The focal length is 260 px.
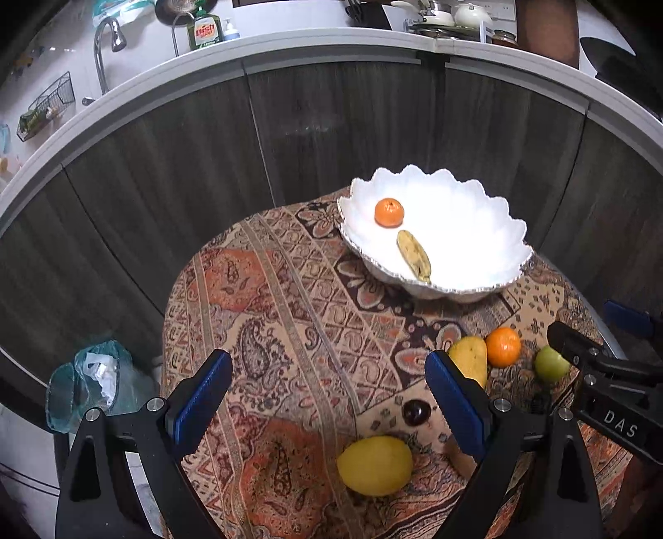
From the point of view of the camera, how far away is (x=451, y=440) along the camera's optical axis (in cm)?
19.3

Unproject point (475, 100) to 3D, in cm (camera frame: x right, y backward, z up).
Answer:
(31.3, -37.5, 38.4)

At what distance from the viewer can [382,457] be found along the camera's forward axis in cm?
15.8

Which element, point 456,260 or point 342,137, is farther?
point 342,137

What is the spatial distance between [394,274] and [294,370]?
0.481 ft

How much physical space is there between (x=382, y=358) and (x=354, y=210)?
0.215 meters

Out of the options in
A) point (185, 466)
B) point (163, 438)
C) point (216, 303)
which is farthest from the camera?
point (216, 303)

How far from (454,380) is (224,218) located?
1.749ft

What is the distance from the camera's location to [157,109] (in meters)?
0.290

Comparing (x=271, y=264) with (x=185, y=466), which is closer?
(x=185, y=466)

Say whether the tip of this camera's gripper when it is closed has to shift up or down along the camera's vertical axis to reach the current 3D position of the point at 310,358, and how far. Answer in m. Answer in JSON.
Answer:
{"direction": "down", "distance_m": 0.049}

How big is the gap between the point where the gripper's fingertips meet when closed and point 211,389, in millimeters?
65

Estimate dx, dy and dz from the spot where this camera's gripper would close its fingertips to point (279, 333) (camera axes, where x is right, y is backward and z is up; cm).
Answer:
(-5.7, -16.1, -2.7)

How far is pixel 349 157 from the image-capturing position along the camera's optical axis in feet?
1.740

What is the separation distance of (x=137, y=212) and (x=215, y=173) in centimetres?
18.4

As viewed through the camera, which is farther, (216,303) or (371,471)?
(216,303)

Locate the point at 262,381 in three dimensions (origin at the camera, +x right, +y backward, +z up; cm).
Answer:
(-7.0, -25.1, -10.6)

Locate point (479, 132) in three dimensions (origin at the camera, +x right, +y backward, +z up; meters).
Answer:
(0.328, -0.418, 0.323)

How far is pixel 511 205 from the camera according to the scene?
0.427 metres

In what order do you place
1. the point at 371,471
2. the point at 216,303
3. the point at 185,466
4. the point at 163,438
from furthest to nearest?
the point at 216,303 → the point at 185,466 → the point at 371,471 → the point at 163,438

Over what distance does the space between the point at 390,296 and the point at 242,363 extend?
19.7cm

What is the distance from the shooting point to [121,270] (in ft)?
1.492

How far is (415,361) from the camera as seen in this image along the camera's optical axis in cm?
25.7

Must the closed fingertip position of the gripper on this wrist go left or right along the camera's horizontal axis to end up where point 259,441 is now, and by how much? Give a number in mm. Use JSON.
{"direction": "left", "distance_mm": 67}

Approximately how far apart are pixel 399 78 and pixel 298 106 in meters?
0.246

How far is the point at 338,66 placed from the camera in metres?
0.366

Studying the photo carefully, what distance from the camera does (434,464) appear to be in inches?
7.08
